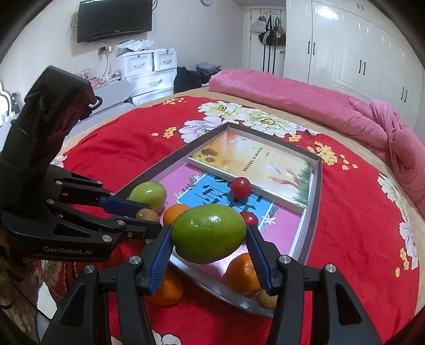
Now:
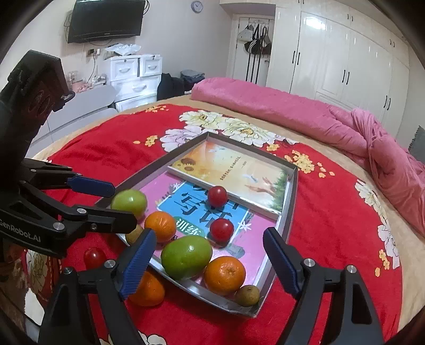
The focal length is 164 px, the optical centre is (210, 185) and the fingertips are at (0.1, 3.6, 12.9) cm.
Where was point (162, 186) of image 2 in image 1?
[183, 177]
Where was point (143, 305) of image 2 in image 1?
[159, 303]
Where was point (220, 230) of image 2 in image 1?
[244, 224]
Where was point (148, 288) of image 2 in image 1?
[165, 287]
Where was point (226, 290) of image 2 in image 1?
[248, 290]
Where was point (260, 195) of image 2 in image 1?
[284, 187]
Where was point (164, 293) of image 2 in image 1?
[182, 292]
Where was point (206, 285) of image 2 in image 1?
[228, 284]
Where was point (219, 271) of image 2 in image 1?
[243, 269]
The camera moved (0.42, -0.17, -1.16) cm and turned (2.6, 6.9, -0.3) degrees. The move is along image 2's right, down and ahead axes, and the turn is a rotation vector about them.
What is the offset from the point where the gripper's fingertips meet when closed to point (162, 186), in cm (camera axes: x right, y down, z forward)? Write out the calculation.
In image 1: (183, 177)
Lens distortion: small
With the camera's turn undone = (183, 177) rotated by (-2.6, -6.9, 0.3) degrees = (162, 184)
Parallax in y = 184 − 186 = -2 px, too small to triangulate
Depth ≈ 25.9 cm
Right of the camera ≈ -7.8 cm
Down from the camera ≈ 0.0 cm
From the fingertips = (right, down, depth) − fingertips = (-7.8, 0.0, 25.9) − (0.1, 3.6, 12.9) = (-7.9, -3.6, 13.0) cm
Between the fingers? no
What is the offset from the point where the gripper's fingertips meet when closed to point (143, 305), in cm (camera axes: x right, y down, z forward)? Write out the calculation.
In image 1: (159, 303)
Lens distortion: too large to triangulate
Depth ≈ 11.7 cm
Right of the camera ≈ -6.6 cm
Down from the camera ≈ 11.6 cm
From the fingertips = (right, down, depth) − fingertips = (-6.6, 11.6, 11.7) − (0.1, 3.6, 12.9) = (-6.7, 8.0, -1.2) cm
Between the fingers? no
